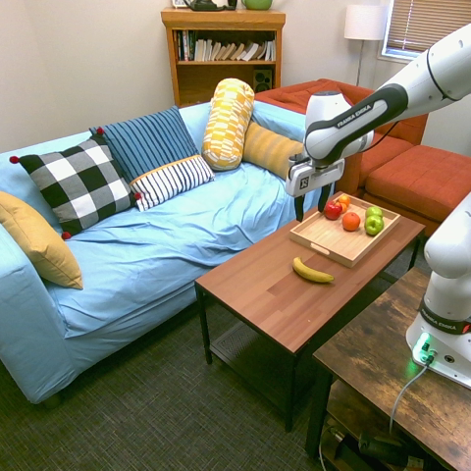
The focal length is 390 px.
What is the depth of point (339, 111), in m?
0.919
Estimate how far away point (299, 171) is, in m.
0.991
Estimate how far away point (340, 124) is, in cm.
81.3
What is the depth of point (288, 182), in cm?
101.1
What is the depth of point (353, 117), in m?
0.789
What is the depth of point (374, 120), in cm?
76.7
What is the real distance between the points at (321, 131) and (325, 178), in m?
0.244
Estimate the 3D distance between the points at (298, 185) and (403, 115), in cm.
33.3
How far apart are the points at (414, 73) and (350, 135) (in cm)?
16.3
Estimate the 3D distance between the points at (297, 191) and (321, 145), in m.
0.193
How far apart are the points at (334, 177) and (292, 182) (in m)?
0.162
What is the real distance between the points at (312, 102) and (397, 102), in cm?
25.9
